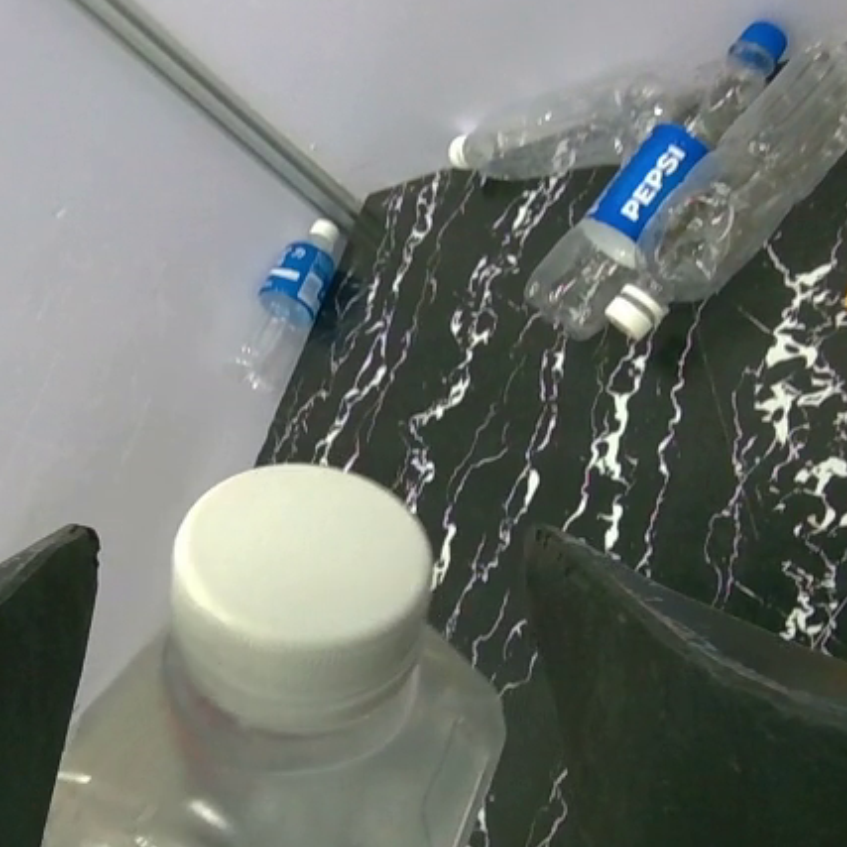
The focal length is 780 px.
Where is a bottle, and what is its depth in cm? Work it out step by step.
Position in the image: (294, 292)
Opposite edges: (250, 386), (326, 220)
Size in the image = √((326 - 250)² + (386 - 220)²) = 183 px
Real size ≈ 20.8 cm
Distance from the camera = focal length × real size / size in the image = 780 × 20.8 / 183 = 88.7 cm
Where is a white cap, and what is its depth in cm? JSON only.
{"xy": [633, 312], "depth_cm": 49.0}
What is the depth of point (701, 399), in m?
0.47
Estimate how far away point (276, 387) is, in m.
0.83
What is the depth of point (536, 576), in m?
0.14
